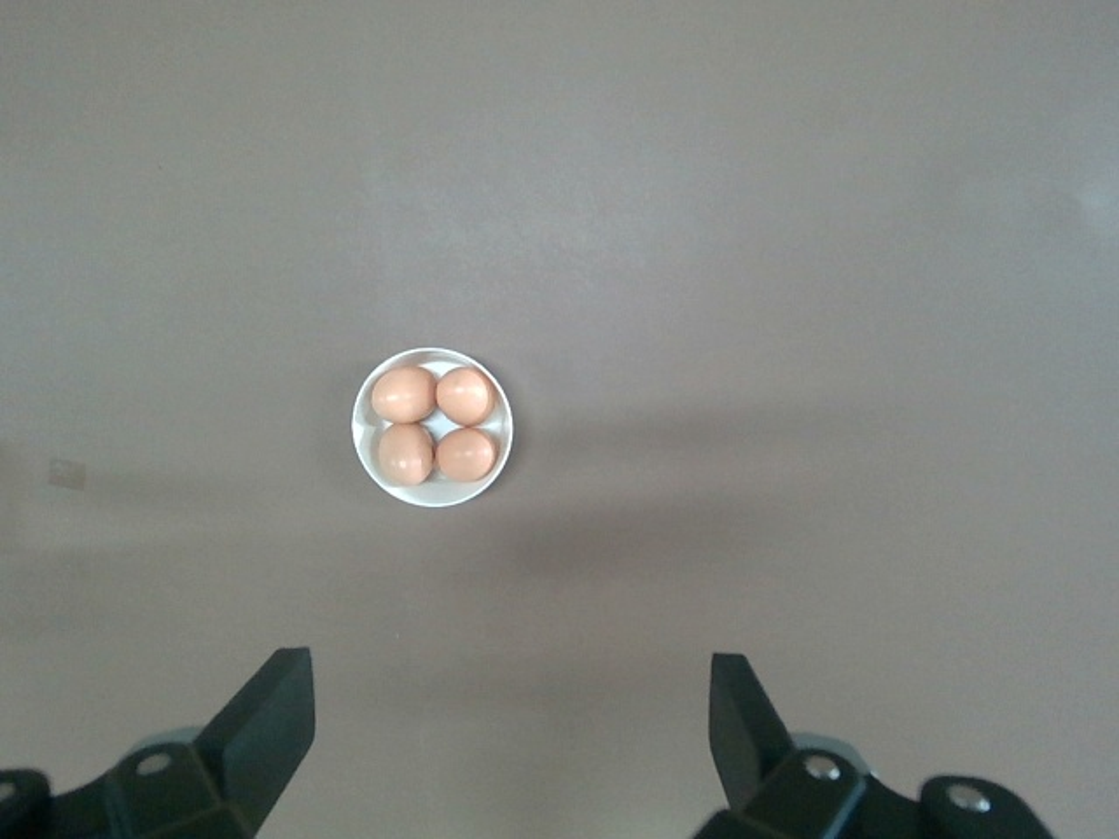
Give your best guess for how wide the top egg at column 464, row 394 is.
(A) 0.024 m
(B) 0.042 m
(B)
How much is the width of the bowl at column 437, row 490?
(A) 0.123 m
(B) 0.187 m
(A)
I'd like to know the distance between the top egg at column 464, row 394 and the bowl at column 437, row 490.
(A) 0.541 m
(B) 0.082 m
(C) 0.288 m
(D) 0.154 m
(B)
